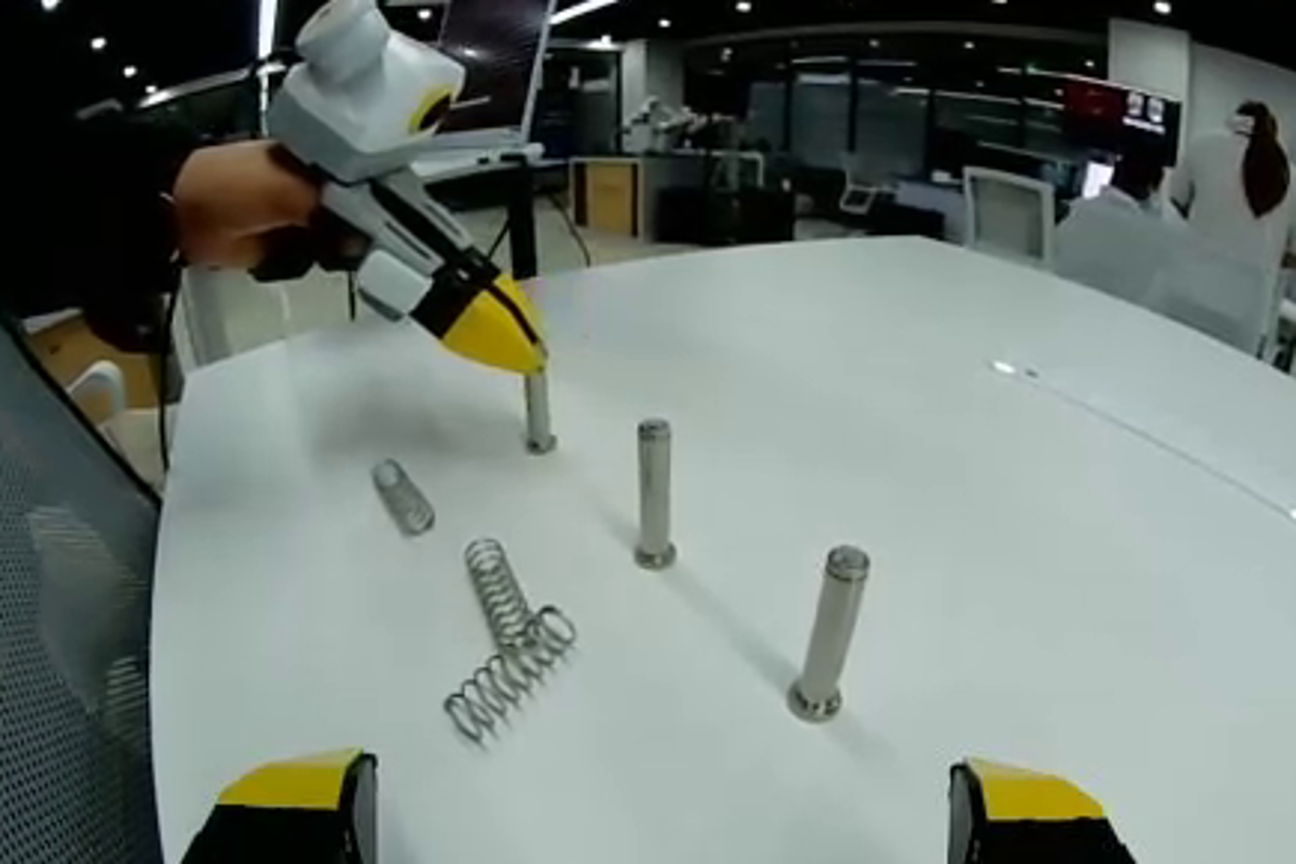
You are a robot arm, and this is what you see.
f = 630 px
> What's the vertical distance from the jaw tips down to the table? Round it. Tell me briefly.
The drop is 4 cm.
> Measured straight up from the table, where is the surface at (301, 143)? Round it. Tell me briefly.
Its height is 17 cm.
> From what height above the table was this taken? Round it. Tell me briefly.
The camera is at 16 cm.
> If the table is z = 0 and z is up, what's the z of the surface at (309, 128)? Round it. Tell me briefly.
It's 18 cm up.
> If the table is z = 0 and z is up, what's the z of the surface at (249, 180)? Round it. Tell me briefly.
Its height is 16 cm.
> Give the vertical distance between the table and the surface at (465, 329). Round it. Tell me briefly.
It's 8 cm up.
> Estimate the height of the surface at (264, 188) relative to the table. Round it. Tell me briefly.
Its height is 16 cm.
